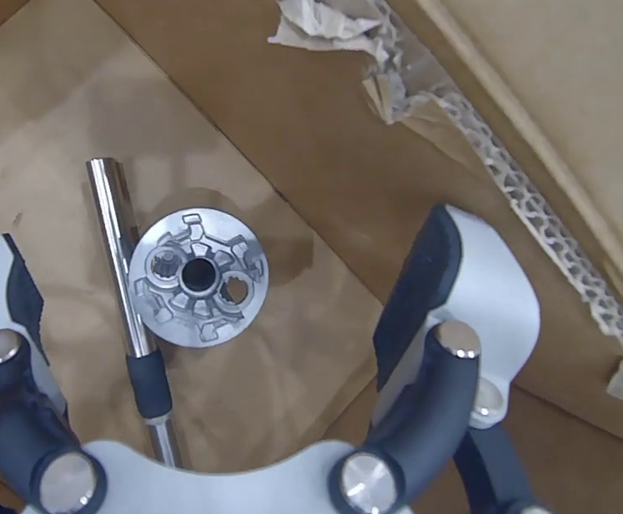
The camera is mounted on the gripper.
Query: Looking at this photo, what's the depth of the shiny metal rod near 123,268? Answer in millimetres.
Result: 180
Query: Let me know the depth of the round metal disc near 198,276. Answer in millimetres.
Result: 177
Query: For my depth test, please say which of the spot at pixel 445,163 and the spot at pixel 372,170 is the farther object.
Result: spot at pixel 372,170
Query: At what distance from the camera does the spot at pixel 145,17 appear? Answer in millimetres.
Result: 146
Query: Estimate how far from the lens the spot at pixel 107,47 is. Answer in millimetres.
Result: 177
